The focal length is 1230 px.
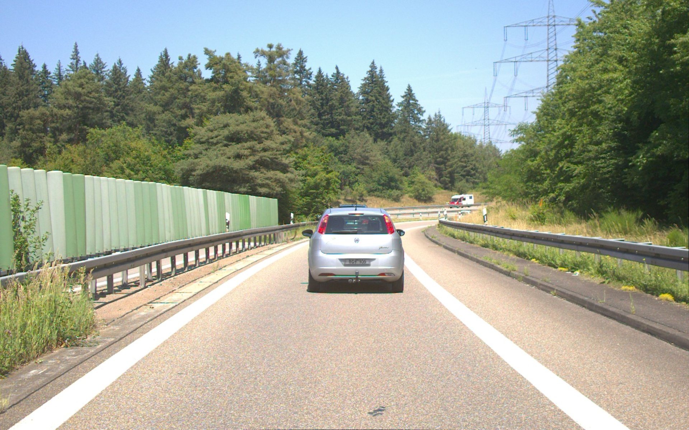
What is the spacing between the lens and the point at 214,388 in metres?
10.1

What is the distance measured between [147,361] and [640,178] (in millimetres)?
33450

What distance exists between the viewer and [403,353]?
12.6 metres

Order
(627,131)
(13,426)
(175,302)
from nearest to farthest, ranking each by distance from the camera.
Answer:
1. (13,426)
2. (175,302)
3. (627,131)

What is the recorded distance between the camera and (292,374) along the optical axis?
35.7 ft

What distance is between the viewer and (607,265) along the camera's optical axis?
22466 mm

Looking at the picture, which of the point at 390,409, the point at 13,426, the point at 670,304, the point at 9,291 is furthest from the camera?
the point at 670,304

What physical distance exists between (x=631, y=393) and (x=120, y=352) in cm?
512

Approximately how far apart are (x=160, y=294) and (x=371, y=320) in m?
5.56

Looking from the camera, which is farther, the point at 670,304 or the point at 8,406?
the point at 670,304

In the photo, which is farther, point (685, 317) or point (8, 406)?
point (685, 317)

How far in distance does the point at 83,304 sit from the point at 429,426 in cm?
551

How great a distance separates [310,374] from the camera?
10883 mm

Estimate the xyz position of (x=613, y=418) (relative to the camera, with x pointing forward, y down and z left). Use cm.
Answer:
(877, 147, -193)

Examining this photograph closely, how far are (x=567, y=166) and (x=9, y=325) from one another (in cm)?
6192

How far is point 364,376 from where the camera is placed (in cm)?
1083

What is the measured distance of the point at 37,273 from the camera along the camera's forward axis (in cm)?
1264

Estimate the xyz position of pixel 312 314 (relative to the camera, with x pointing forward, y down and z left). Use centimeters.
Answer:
(1705, 143, 41)

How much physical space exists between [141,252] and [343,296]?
11.1 ft

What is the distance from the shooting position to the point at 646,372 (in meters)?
11.4

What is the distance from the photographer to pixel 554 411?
9.02 meters

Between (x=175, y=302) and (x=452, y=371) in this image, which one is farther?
(x=175, y=302)

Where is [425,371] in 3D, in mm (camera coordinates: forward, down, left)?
(11151, 1453, -757)
